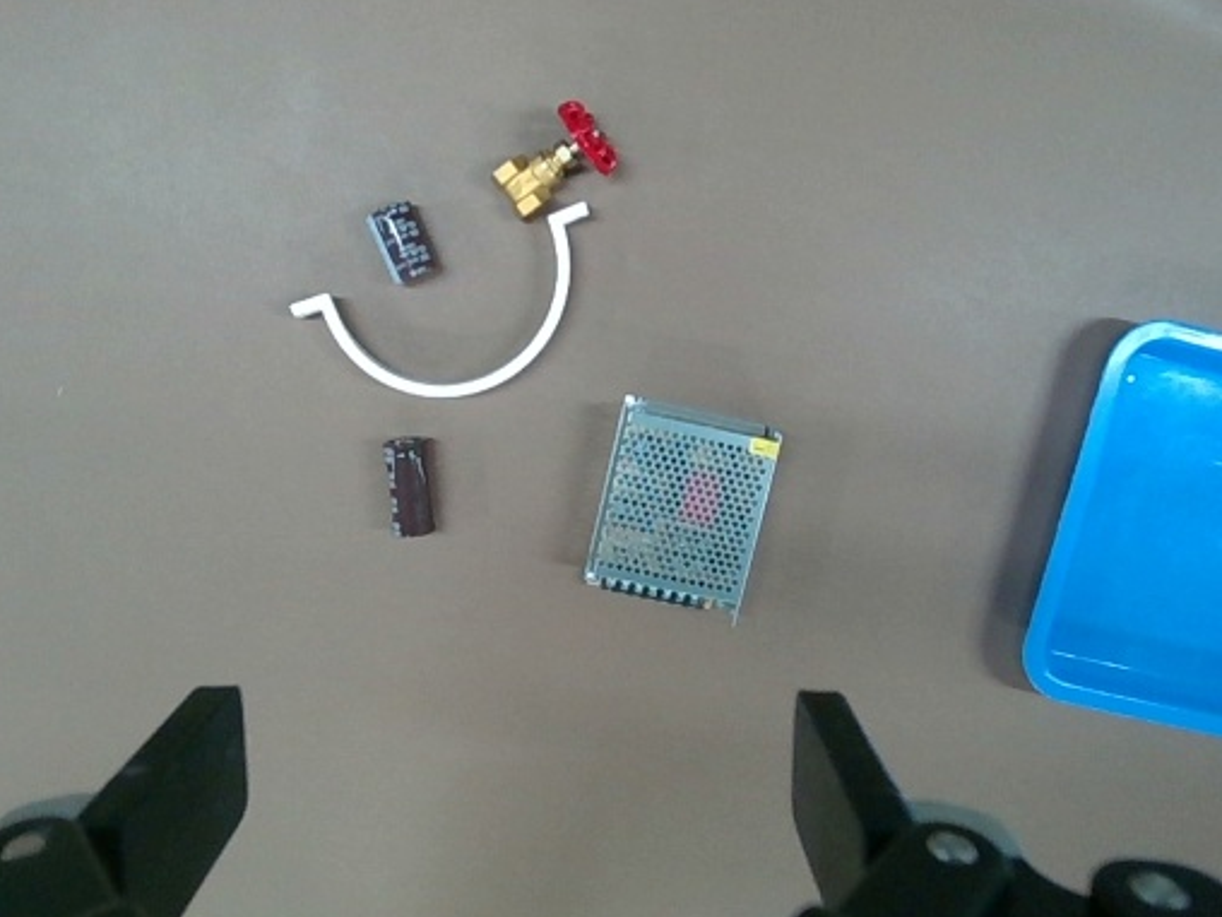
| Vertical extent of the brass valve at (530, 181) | 39 mm |
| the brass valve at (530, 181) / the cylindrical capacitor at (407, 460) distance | 194 mm |
